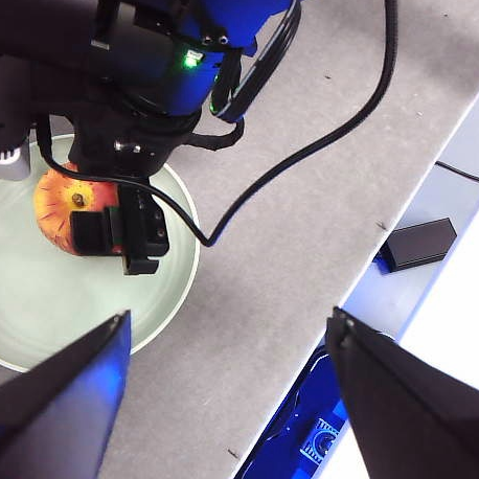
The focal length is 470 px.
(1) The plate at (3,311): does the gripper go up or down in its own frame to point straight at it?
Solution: In the end effector's frame, pointing straight at the plate at (3,311) requires the gripper to move down.
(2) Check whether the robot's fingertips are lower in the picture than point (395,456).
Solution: No.
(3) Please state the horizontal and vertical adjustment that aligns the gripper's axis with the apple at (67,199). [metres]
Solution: The sideways and vertical offset from the gripper's axis to the apple at (67,199) is 0.117 m left and 0.028 m down.
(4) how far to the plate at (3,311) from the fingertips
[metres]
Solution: The plate at (3,311) sits 0.313 m from the gripper's fingertips.
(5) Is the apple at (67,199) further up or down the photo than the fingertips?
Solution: In the photo, the apple at (67,199) appears further up.
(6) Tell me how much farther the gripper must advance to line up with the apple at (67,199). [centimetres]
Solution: The fingertips would draw level with the apple at (67,199) after a forward move of 21.2 cm.
